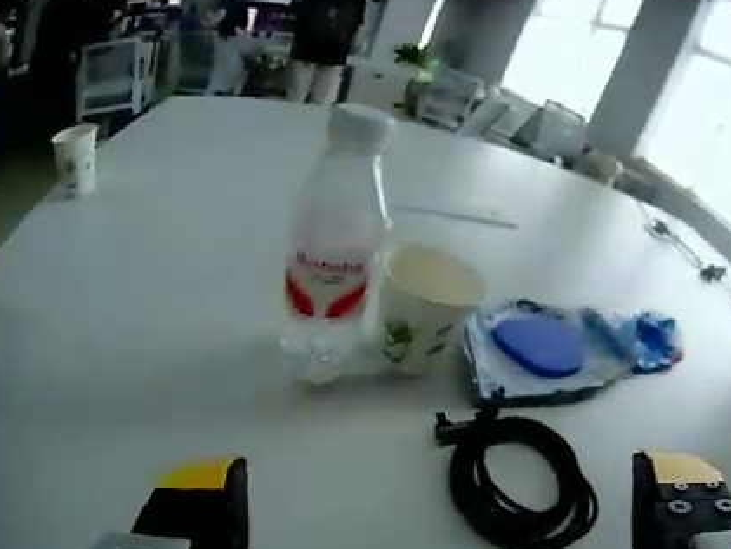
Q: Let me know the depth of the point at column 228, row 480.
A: About 89 millimetres.
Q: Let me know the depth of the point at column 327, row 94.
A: About 2611 millimetres.
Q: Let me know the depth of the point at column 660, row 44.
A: About 1778 millimetres.
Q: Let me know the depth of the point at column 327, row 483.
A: About 190 millimetres.
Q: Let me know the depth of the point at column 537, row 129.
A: About 2056 millimetres.
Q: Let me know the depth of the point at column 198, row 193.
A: About 434 millimetres.
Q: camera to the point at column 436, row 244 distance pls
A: About 451 millimetres.
